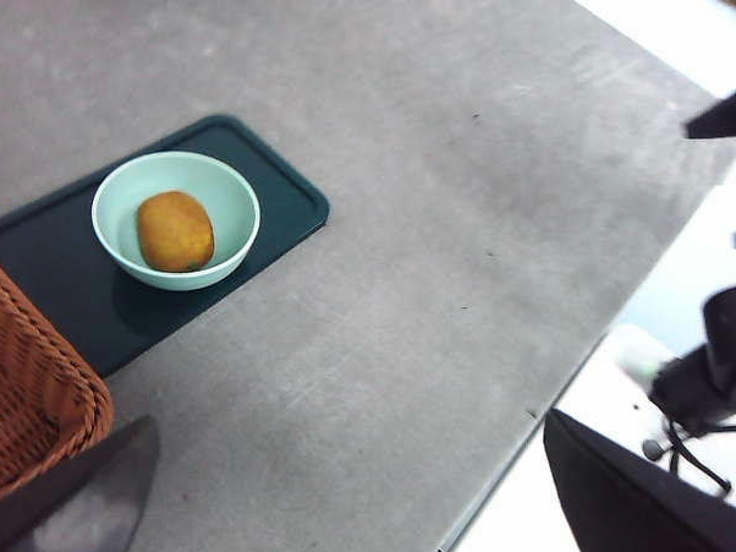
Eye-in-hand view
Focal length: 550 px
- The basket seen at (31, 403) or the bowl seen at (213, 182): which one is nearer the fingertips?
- The basket
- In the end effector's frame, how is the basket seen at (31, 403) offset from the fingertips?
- 21.6 cm to the left, 12.7 cm down, 21.9 cm forward
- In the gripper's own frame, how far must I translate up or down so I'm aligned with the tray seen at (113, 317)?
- 9.5 cm down
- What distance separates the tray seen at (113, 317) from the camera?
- 42.8 cm
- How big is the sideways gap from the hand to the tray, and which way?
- 18.6 cm to the left
